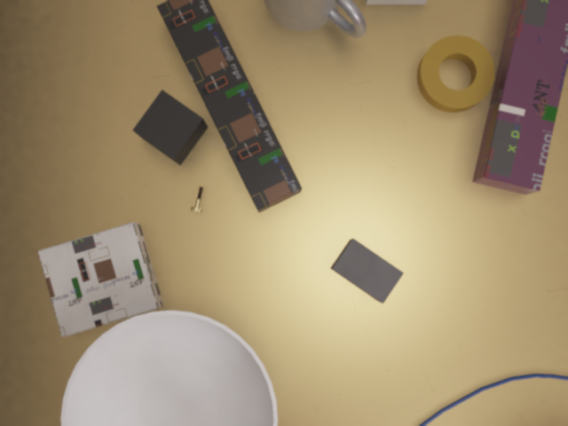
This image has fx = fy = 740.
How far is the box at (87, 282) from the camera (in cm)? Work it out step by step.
Real size: about 8.6 cm
Edge pixels: (50, 294), (151, 263)
Size in the image = sqrt((151 - 50)^2 + (294 - 263)^2) = 106 px
Distance from the camera = focal length * real size / size in the image = 740 * 8.6 / 106 = 60.0 cm
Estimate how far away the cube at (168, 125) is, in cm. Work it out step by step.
Real size: about 5.0 cm
Edge pixels: (146, 110), (195, 144)
Size in the image = sqrt((195 - 146)^2 + (144 - 110)^2) = 60 px
Distance from the camera = focal length * real size / size in the image = 740 * 5.0 / 60 = 61.7 cm
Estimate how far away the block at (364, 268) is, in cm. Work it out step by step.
Real size: about 5.1 cm
Edge pixels: (341, 253), (392, 288)
Size in the image = sqrt((392 - 341)^2 + (288 - 253)^2) = 62 px
Distance from the camera = focal length * real size / size in the image = 740 * 5.1 / 62 = 60.9 cm
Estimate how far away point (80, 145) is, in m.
0.65
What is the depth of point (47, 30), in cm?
65.5
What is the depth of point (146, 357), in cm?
62.9
